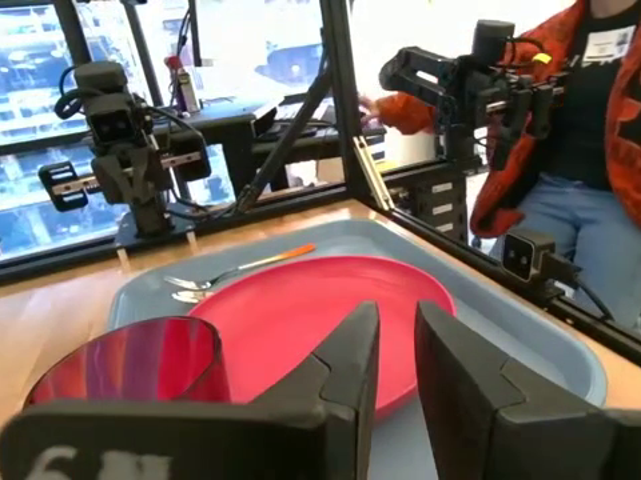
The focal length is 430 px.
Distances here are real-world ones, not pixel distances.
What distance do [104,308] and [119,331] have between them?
347 mm

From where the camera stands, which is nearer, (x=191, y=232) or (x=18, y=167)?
(x=191, y=232)

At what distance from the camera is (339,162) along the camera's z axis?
99.6cm

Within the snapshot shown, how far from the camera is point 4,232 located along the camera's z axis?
2.631 meters

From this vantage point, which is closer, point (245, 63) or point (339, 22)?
point (339, 22)

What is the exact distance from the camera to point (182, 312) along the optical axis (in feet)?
1.702

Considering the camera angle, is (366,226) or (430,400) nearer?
(430,400)

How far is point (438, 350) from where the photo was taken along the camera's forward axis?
8.0cm

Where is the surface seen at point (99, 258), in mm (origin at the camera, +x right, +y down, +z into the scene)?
(-356, 29, 724)

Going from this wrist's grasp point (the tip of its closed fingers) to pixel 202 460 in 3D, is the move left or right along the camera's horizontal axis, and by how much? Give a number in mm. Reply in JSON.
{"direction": "left", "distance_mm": 29}

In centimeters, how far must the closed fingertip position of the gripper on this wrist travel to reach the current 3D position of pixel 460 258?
46.3

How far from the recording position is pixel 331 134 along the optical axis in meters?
0.939

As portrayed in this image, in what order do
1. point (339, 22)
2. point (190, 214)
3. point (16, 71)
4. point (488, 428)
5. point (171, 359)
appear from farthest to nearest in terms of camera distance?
point (16, 71) > point (190, 214) > point (339, 22) > point (171, 359) > point (488, 428)

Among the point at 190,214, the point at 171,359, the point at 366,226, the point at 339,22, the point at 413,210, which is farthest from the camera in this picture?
the point at 413,210

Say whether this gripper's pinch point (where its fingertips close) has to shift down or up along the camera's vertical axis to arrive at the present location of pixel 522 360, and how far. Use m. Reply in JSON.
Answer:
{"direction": "down", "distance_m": 0.080}

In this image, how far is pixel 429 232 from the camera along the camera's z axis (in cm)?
61.9

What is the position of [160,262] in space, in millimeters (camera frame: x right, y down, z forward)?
(-245, 34, 688)

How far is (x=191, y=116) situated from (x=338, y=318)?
1.016m

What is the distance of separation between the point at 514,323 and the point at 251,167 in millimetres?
961

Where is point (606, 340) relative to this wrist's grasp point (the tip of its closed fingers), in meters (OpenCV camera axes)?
(0.229, 0.067, 0.244)

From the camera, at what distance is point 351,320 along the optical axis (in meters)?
0.088

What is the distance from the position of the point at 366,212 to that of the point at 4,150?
116.10 inches

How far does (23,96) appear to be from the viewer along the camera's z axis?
2846 millimetres

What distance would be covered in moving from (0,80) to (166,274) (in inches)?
117.95

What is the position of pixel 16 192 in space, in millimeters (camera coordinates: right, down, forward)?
(-1924, -301, 2881)

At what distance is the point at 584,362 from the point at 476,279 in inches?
5.86

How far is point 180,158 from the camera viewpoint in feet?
1.902
